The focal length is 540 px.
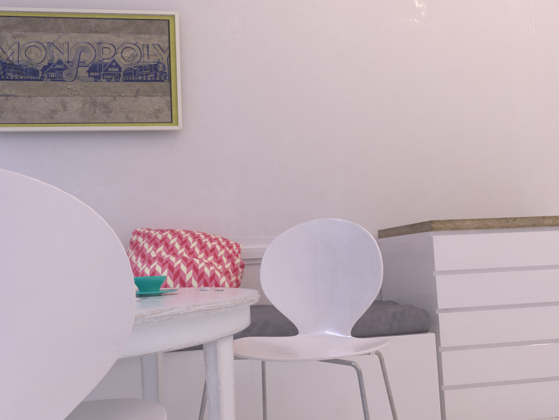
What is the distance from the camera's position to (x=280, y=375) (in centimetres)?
205

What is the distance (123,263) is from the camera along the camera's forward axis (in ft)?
2.50

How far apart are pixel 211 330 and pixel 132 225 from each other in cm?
180

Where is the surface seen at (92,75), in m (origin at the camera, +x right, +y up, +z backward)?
(-0.95, 0.68, -2.72)

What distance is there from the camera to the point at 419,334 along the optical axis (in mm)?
2157

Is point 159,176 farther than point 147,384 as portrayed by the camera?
Yes

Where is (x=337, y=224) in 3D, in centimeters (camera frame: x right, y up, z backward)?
(20, -5, -186)

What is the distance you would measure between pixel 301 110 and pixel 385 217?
743 mm

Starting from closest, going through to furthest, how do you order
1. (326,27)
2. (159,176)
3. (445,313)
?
(445,313) < (159,176) < (326,27)

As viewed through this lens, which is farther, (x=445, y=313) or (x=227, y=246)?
(x=227, y=246)

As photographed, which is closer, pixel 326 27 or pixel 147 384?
pixel 147 384

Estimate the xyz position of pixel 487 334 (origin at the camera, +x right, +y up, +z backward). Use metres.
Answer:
(0.86, -0.52, -2.26)

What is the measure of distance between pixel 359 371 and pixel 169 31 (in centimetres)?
210

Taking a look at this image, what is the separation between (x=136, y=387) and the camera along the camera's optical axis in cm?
196

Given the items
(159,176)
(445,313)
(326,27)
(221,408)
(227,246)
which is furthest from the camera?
(326,27)

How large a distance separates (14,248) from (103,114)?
216 centimetres

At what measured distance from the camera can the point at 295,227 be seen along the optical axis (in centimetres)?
192

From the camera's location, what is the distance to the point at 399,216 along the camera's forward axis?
2982 mm

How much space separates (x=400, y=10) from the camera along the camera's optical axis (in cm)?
311

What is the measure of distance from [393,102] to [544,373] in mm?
1575

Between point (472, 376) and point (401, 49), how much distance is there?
5.95 ft

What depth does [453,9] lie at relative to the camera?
3164 mm

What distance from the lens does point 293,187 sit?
2.90m
